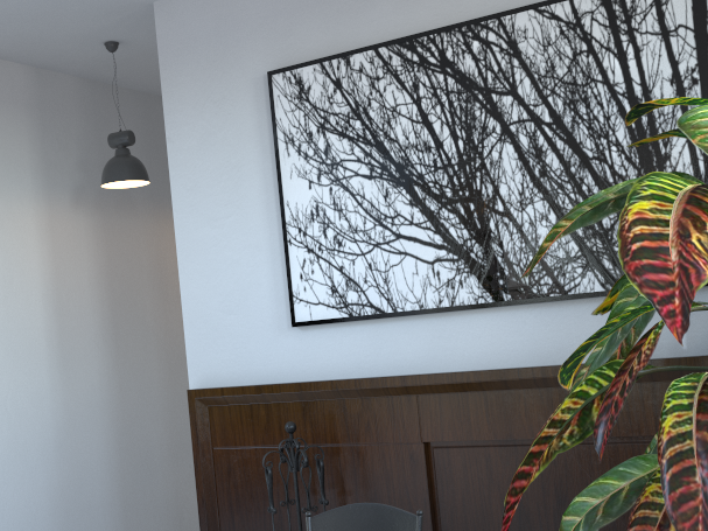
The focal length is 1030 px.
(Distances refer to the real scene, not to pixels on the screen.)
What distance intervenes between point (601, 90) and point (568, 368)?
175 cm

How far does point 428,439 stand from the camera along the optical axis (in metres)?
4.76

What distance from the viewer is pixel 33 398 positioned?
242 inches

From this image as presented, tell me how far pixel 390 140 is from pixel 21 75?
2.79 meters

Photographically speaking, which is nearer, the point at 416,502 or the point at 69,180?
the point at 416,502

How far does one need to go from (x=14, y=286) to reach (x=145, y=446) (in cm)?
156

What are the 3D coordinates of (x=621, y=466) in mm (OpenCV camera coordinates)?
(838, 633, 3310)

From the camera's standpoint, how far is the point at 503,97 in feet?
15.1

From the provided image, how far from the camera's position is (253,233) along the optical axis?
525 cm

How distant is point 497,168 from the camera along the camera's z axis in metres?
4.61

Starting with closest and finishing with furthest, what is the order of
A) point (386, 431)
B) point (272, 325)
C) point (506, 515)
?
1. point (506, 515)
2. point (386, 431)
3. point (272, 325)

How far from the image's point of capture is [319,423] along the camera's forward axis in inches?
198

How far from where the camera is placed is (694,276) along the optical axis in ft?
8.01

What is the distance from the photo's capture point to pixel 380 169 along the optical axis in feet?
16.0

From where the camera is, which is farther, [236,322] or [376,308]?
[236,322]

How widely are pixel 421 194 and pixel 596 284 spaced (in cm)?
89

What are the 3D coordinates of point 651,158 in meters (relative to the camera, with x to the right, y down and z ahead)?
(1.20, -0.43, 4.31)

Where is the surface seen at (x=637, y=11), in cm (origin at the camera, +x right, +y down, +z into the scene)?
(115, -103, 435)

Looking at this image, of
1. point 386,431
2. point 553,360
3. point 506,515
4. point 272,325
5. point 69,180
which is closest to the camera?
point 506,515

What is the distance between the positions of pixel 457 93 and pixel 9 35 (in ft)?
8.94

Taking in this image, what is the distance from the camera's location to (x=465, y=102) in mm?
4684

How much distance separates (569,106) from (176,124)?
83.0 inches

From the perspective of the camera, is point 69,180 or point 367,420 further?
point 69,180
